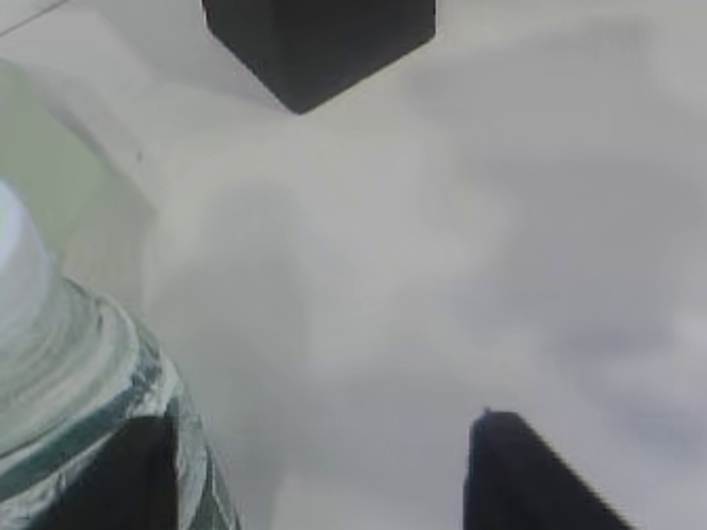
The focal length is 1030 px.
**Work out how far the bottle at x=36, y=400 is from the spot at pixel x=224, y=192. Answer in centimetres.**
Approximately 21.9 cm.

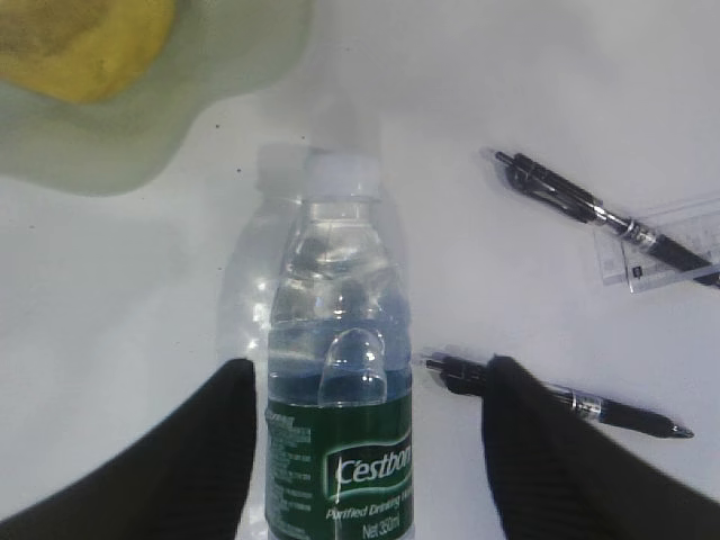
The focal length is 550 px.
**Work out how far the spot at pixel x=700, y=341 is from the spot at pixel x=82, y=125. Answer in centimetres.**
Approximately 31.6 cm.

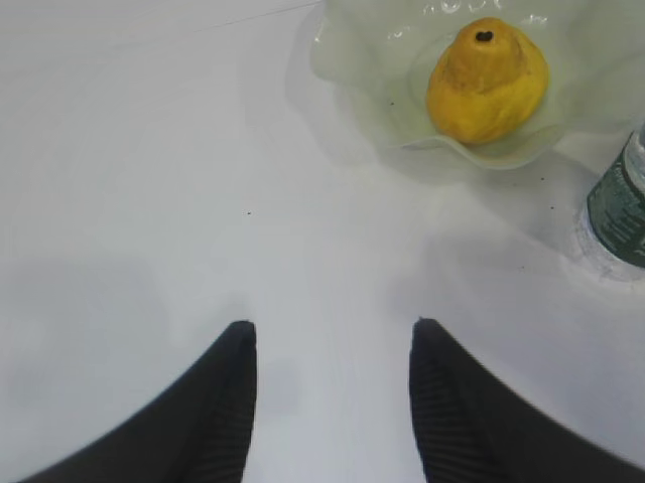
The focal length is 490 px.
**Work out how far the spot at pixel x=41, y=461 is from the plate at x=348, y=60. Answer in centimetres.**
Approximately 31.6 cm.

